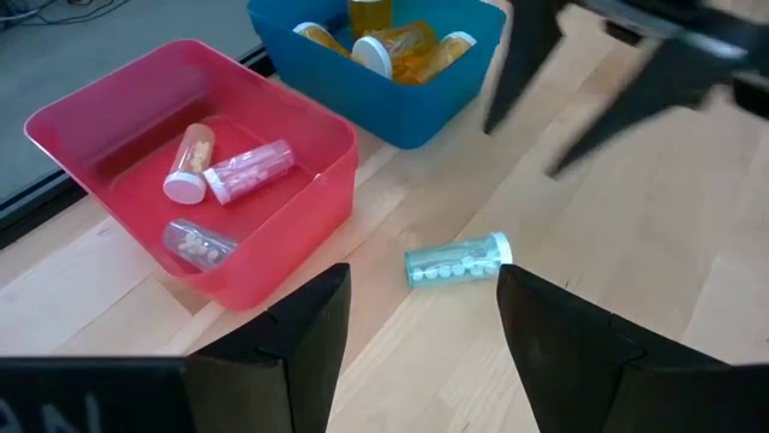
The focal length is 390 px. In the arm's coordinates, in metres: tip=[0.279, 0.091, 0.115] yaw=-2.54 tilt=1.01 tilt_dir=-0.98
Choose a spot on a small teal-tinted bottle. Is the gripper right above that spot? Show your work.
Small teal-tinted bottle: at (463, 260)
Where the gripper would land: (403, 401)
Offset right in the image: about 0.038 m
Offset up in the image: about 0.076 m
Image right, in the arm's axes = (cos(yaw), sin(yaw)) = (cos(-2.54), sin(-2.54)) = (-0.824, -0.566)
Image up, in the arm's axes = (-sin(yaw), cos(yaw)) = (0.566, -0.824)
Move = offset right * image right + offset up * image up = 0.038 * (-0.824, -0.566) + 0.076 * (0.566, -0.824) = (0.012, -0.084) m
Target = tip + move = (0.279, 0.091) + (0.012, -0.084) = (0.291, 0.007) m
Length of the move = sqrt(0.012^2 + (-0.084)^2) = 0.085 m
Lined up (within 0.02 m)? 0.085 >= 0.02, so no
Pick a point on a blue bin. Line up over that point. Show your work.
Blue bin: at (401, 112)
Where the gripper would land: (403, 401)
Offset right in the image: about 0.001 m
Offset up in the image: about 0.184 m
Image right, in the arm's axes = (cos(yaw), sin(yaw)) = (cos(-2.54), sin(-2.54)) = (-0.824, -0.566)
Image up, in the arm's axes = (-sin(yaw), cos(yaw)) = (0.566, -0.824)
Move = offset right * image right + offset up * image up = 0.001 * (-0.824, -0.566) + 0.184 * (0.566, -0.824) = (0.103, -0.152) m
Target = tip + move = (0.279, 0.091) + (0.103, -0.152) = (0.382, -0.061) m
Length of the move = sqrt(0.103^2 + (-0.152)^2) = 0.184 m
Already lined up (within 0.02 m)? 0.184 >= 0.02, so no
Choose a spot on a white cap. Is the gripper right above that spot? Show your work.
White cap: at (183, 184)
Where the gripper would land: (403, 401)
Offset right in the image: about -0.152 m
Offset up in the image: about 0.135 m
Image right, in the arm's axes = (cos(yaw), sin(yaw)) = (cos(-2.54), sin(-2.54)) = (-0.824, -0.566)
Image up, in the arm's axes = (-sin(yaw), cos(yaw)) = (0.566, -0.824)
Move = offset right * image right + offset up * image up = -0.152 * (-0.824, -0.566) + 0.135 * (0.566, -0.824) = (0.202, -0.025) m
Target = tip + move = (0.279, 0.091) + (0.202, -0.025) = (0.481, 0.066) m
Length of the move = sqrt(0.202^2 + (-0.025)^2) = 0.204 m
Lined up (within 0.02 m)? 0.204 >= 0.02, so no
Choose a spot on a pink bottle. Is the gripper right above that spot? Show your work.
Pink bottle: at (262, 164)
Where the gripper would land: (403, 401)
Offset right in the image: about -0.100 m
Offset up in the image: about 0.155 m
Image right, in the arm's axes = (cos(yaw), sin(yaw)) = (cos(-2.54), sin(-2.54)) = (-0.824, -0.566)
Image up, in the arm's axes = (-sin(yaw), cos(yaw)) = (0.566, -0.824)
Move = offset right * image right + offset up * image up = -0.100 * (-0.824, -0.566) + 0.155 * (0.566, -0.824) = (0.170, -0.071) m
Target = tip + move = (0.279, 0.091) + (0.170, -0.071) = (0.449, 0.020) m
Length of the move = sqrt(0.170^2 + (-0.071)^2) = 0.184 m
Lined up (within 0.02 m)? 0.184 >= 0.02, so no
